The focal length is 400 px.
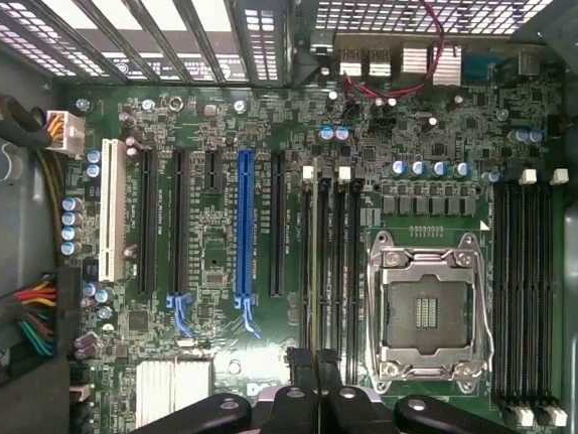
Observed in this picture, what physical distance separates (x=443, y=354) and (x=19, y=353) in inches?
9.71

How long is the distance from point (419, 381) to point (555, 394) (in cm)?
8.8

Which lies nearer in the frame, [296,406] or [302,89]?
[296,406]

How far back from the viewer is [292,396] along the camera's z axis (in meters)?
0.100

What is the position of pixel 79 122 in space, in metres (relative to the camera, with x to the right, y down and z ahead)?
(-0.131, -0.059, 0.246)

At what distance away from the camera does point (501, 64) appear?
9.76 inches

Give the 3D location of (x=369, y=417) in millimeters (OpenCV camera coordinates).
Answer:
(18, 45, 89)

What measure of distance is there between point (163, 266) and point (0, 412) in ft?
0.348

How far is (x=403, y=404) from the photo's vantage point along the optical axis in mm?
94

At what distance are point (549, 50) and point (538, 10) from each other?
0.172ft

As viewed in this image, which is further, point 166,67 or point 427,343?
point 427,343

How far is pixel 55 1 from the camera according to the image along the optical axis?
0.524 feet

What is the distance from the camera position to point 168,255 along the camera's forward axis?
0.828ft

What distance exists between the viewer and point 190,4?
160mm

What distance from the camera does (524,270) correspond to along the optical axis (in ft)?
0.829

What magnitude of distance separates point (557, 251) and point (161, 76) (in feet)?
0.902

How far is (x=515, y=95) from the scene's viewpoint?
0.257 m

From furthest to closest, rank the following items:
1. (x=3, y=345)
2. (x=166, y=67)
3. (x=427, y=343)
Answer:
1. (x=427, y=343)
2. (x=166, y=67)
3. (x=3, y=345)

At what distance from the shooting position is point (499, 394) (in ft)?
0.816

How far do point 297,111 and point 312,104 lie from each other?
0.011m

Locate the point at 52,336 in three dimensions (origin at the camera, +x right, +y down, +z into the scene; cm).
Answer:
(-13.6, 6.9, 22.8)

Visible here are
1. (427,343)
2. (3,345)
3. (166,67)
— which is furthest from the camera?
(427,343)
